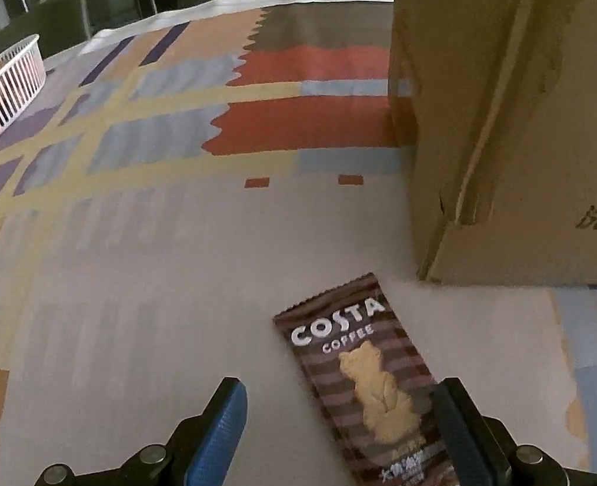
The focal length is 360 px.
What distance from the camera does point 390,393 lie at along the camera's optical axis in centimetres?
11.6

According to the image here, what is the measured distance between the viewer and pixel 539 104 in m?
0.069

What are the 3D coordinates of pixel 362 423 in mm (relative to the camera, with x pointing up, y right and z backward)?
(-62, 21, -112)

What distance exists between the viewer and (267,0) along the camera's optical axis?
17.09 inches

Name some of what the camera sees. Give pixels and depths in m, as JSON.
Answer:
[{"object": "brown striped Costa packet", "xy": [368, 403], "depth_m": 0.116}, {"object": "tall cardboard box", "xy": [580, 126], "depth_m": 0.070}]

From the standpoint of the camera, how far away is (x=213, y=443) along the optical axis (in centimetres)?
8.1

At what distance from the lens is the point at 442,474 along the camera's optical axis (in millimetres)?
97

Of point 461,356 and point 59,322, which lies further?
point 59,322

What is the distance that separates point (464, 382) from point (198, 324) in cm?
11.3

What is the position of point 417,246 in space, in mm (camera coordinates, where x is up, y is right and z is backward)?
(-1, 51, -150)

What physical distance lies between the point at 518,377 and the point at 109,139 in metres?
0.306

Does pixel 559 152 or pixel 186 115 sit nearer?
pixel 559 152

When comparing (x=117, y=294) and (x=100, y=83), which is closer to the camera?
(x=117, y=294)

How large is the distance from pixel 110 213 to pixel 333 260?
0.138 m

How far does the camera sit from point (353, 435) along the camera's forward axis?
110 mm

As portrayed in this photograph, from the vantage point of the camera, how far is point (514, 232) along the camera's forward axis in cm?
11.0

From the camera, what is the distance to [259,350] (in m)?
0.140

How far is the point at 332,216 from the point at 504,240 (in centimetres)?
8.5
